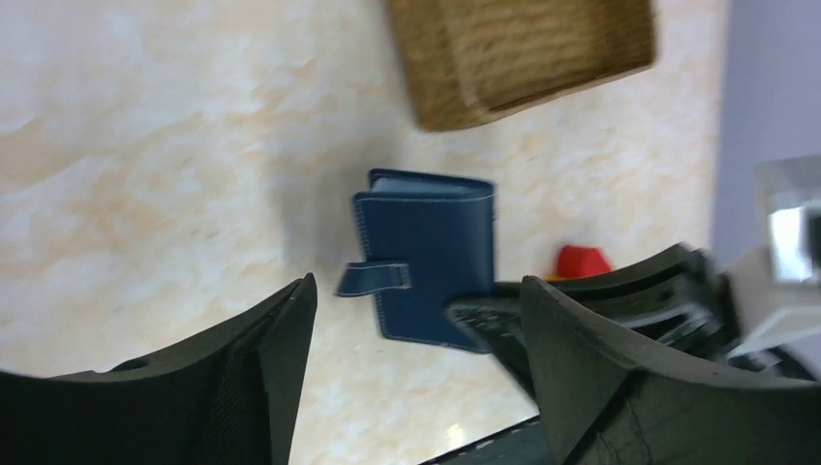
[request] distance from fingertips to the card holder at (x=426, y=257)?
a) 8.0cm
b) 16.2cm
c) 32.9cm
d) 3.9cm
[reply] a
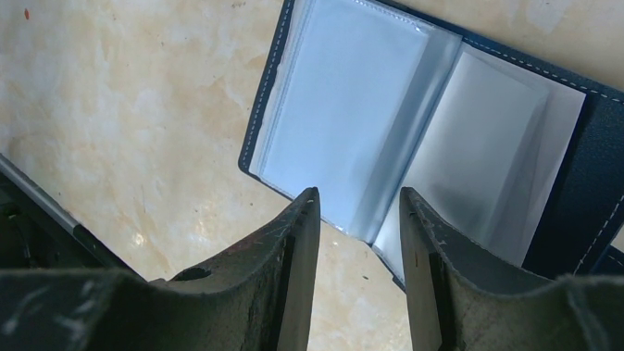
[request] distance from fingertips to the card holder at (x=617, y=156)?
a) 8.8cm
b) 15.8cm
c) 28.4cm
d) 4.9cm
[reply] a
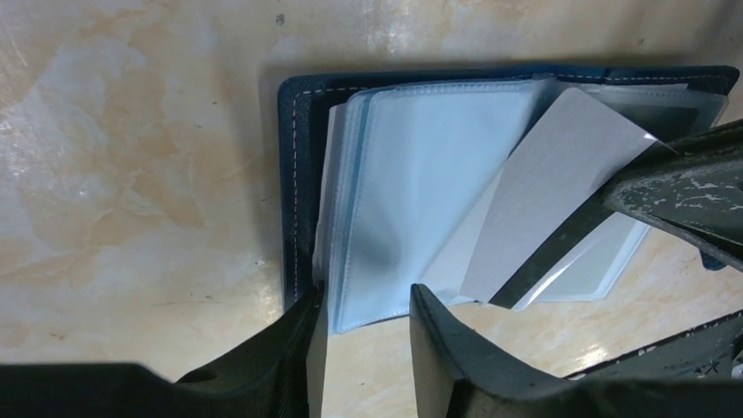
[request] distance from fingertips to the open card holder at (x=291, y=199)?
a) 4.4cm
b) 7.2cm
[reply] a
